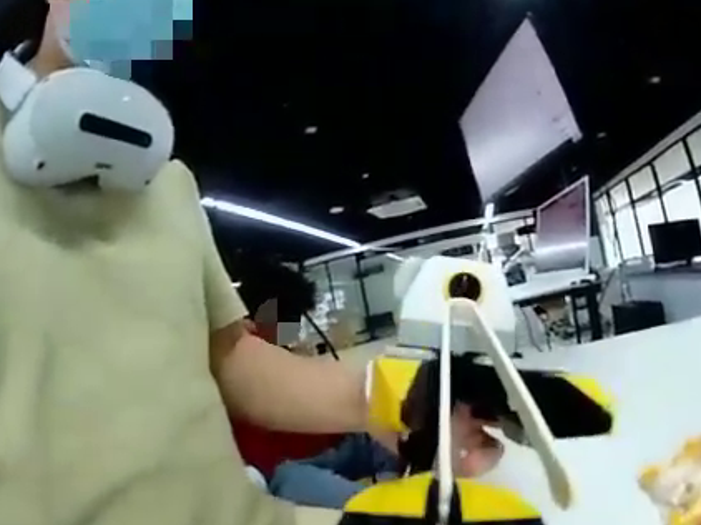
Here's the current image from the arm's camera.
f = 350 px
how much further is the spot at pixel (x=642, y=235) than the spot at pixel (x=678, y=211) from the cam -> About 707 millimeters.
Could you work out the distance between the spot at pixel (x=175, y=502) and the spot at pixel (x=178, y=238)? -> About 216 millimeters.
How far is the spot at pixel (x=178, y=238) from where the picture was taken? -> About 296 millimeters.
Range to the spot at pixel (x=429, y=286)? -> About 221 millimeters.
